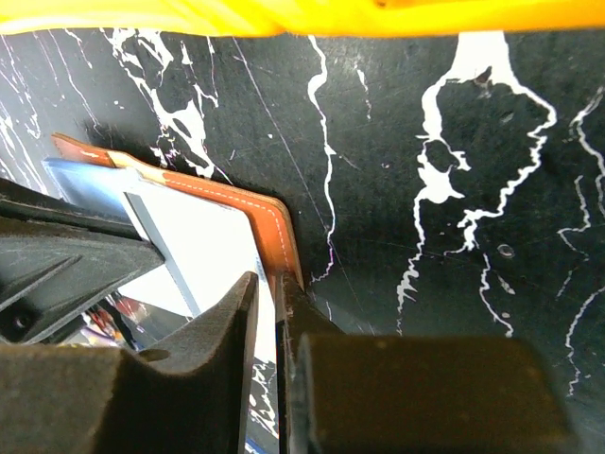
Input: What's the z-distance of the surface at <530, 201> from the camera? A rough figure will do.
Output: Roughly 81 mm.
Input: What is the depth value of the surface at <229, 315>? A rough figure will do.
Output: It's roughly 98 mm from the lens.
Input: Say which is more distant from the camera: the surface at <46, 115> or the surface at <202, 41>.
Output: Probably the surface at <46, 115>.
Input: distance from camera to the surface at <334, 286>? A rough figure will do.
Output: 139 mm or so.
